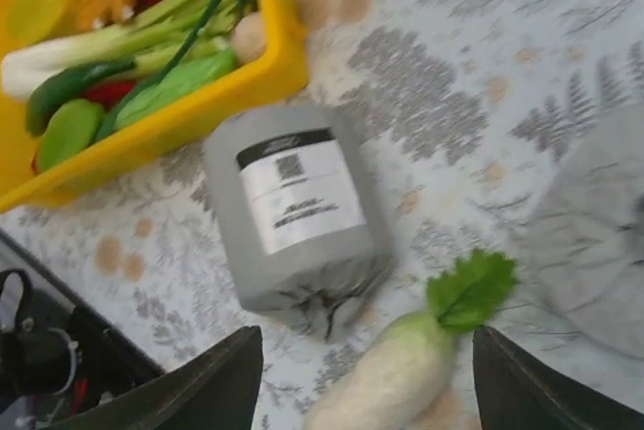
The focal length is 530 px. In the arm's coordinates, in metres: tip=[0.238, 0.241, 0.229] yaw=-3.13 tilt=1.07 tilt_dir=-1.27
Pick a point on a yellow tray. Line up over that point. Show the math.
Yellow tray: at (276, 76)
Going straight down, the gripper lands at: (521, 339)
Error right in the picture ≈ -0.162 m
Error up in the picture ≈ 0.193 m
Picture right, in the arm's axes = (cos(yaw), sin(yaw)) = (cos(-3.13), sin(-3.13)) = (-1.000, -0.012)
Picture up, in the arm's axes = (-sin(yaw), cos(yaw)) = (0.012, -1.000)
Move = error right × picture right + error up × picture up = -0.162 × (-1.000, -0.012) + 0.193 × (0.012, -1.000) = (0.164, -0.191) m
Goal = tip + move = (0.238, 0.241) + (0.164, -0.191) = (0.402, 0.050) m
Distance to move = √(0.164² + (-0.191)²) = 0.252 m
Lined up before the move (within 0.02 m)? 0.252 ≥ 0.02, so no
